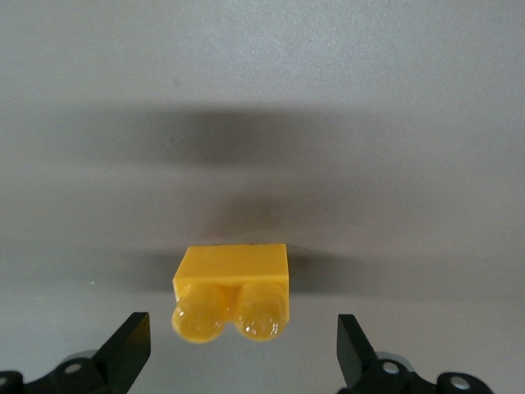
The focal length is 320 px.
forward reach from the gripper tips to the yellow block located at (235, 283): 0.3 inches
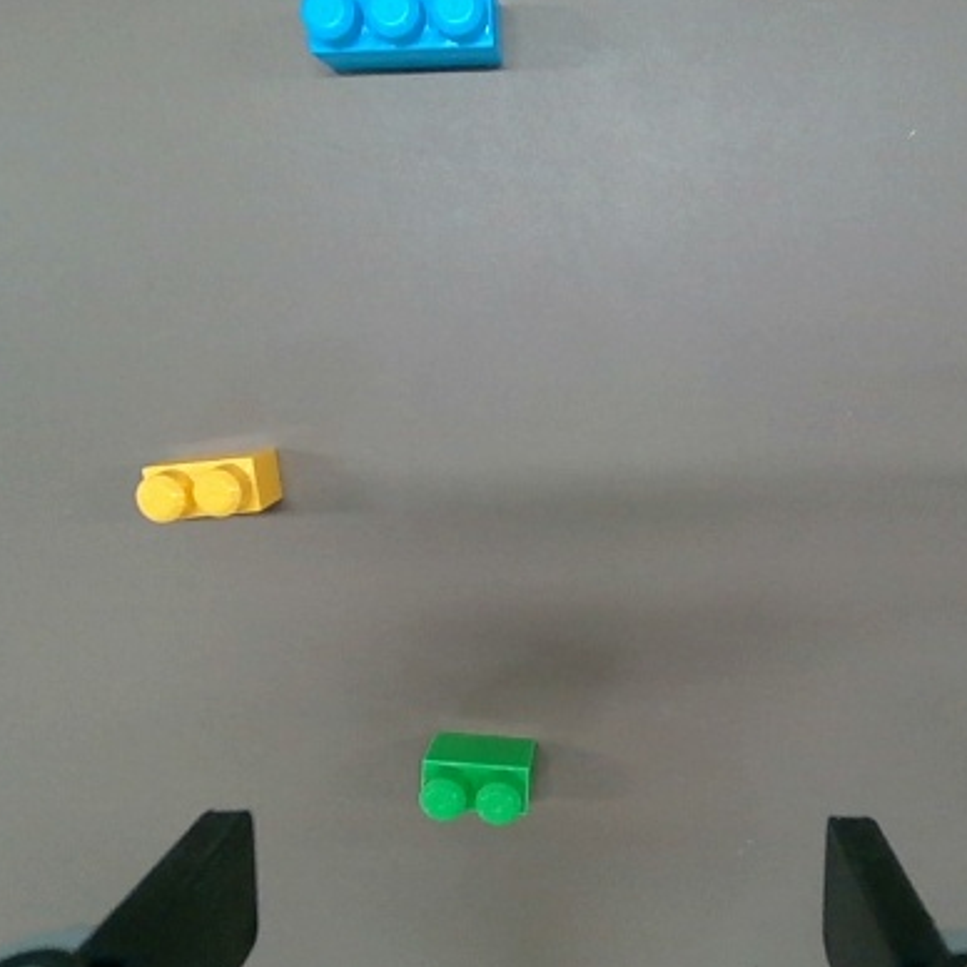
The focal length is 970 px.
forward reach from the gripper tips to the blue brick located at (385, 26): 13.3 inches
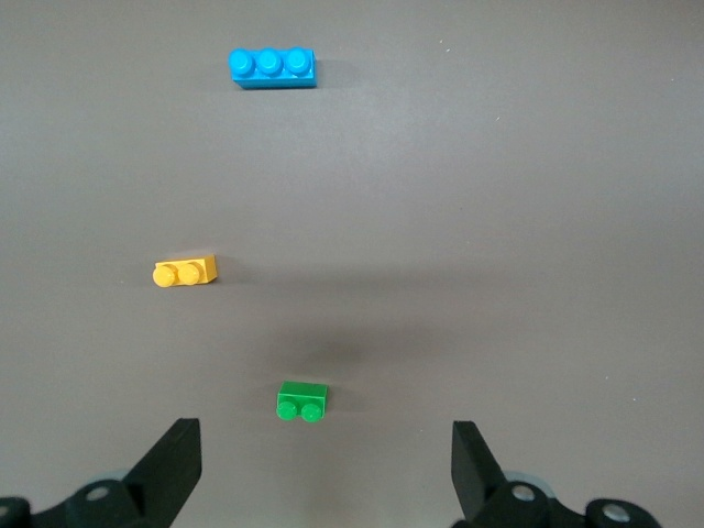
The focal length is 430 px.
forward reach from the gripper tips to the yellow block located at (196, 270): 14.0 inches
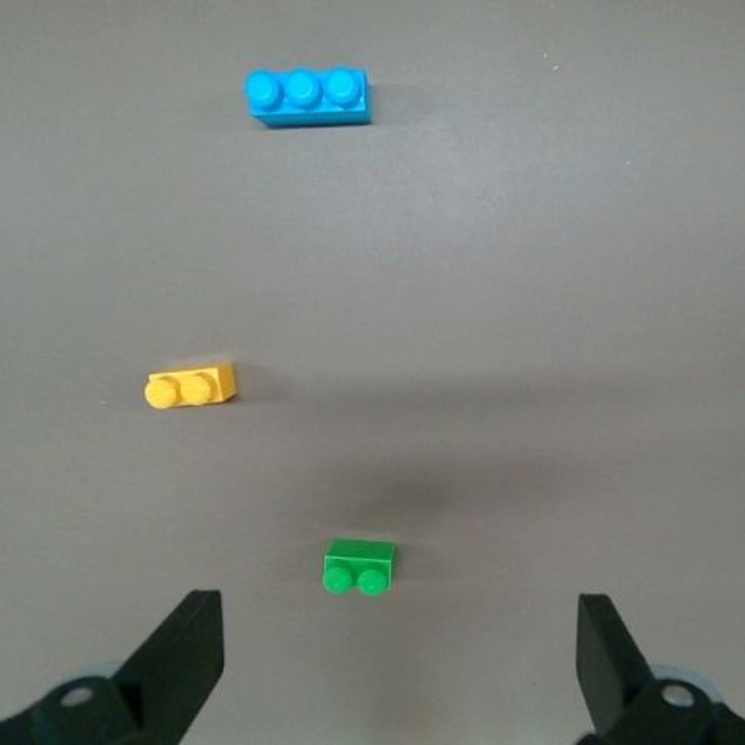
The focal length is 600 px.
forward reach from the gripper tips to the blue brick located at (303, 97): 13.2 inches
